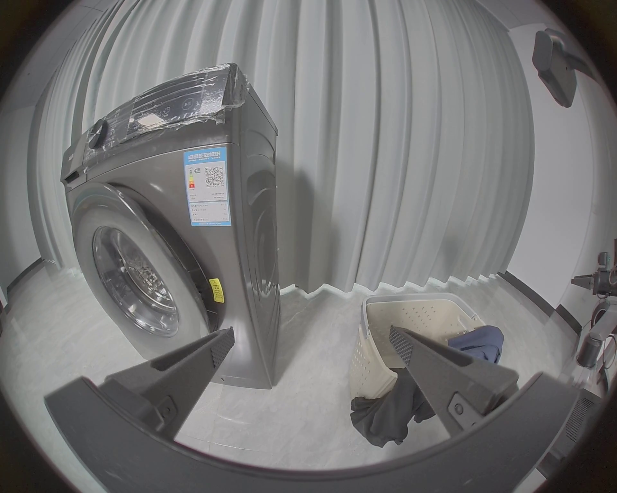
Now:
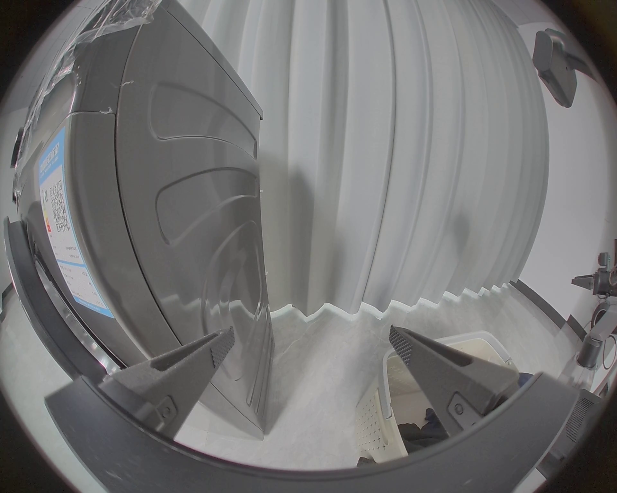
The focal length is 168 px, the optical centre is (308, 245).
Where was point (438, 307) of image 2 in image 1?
[424, 290]
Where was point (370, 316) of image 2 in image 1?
[362, 295]
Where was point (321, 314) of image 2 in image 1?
[320, 293]
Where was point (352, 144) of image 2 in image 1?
[344, 152]
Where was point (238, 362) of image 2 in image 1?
[263, 295]
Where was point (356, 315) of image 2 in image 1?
[350, 293]
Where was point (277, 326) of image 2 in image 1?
[283, 301]
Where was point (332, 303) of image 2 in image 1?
[329, 284]
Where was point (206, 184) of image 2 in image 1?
[258, 179]
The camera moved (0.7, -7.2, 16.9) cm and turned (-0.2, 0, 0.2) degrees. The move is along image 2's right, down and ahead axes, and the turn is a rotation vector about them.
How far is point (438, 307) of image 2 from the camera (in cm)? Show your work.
In image 1: (424, 290)
Lens distortion: too large to triangulate
Depth ≈ 85.8 cm
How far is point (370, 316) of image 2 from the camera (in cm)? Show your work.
In image 1: (362, 295)
Lens distortion: too large to triangulate
Depth ≈ 82.9 cm
